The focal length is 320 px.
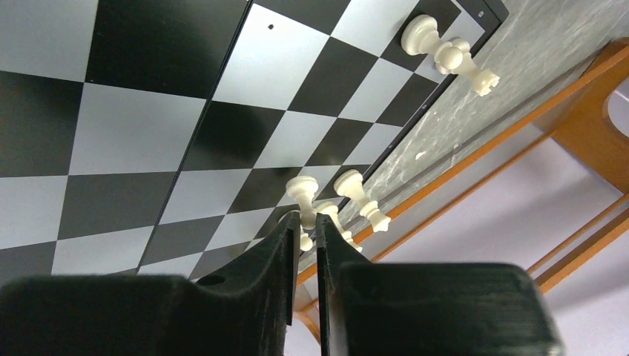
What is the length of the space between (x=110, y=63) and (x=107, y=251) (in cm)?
8.4

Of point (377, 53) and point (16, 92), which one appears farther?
point (377, 53)

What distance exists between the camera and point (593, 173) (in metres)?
0.494

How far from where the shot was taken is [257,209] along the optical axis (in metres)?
0.170

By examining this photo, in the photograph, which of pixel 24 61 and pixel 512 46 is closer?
pixel 24 61

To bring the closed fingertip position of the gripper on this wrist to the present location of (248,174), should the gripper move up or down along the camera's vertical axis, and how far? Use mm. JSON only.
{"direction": "up", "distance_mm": 19}

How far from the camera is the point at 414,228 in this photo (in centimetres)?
48.4

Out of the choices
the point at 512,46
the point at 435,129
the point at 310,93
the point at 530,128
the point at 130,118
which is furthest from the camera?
the point at 530,128

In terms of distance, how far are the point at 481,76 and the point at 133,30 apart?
0.138 metres

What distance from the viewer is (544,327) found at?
3.0 cm

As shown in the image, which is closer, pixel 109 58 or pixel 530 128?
pixel 109 58

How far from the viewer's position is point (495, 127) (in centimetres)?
37.3

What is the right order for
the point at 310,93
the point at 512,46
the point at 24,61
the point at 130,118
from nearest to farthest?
the point at 24,61 → the point at 130,118 → the point at 310,93 → the point at 512,46

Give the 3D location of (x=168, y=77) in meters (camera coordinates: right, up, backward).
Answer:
(-0.041, 0.027, -0.086)

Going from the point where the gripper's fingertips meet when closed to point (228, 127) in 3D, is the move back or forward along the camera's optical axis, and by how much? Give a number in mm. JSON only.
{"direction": "back", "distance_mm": 36}

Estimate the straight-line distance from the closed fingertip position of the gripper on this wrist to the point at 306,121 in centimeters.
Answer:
4.4

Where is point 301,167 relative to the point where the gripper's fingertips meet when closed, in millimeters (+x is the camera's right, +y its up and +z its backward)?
(-4, 23, -14)

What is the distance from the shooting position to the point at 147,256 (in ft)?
0.476

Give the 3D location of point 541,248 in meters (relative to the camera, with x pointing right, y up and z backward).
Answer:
(0.330, -0.108, -0.474)

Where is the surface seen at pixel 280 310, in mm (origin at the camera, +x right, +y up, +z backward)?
(-11, -38, -91)

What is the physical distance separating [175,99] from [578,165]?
612 mm

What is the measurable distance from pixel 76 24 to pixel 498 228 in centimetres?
56.1

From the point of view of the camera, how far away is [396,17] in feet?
0.391

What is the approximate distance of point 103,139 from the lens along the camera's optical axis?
89 mm

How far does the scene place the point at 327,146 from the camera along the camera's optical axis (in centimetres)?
16.2

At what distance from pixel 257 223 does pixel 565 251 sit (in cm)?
45.6
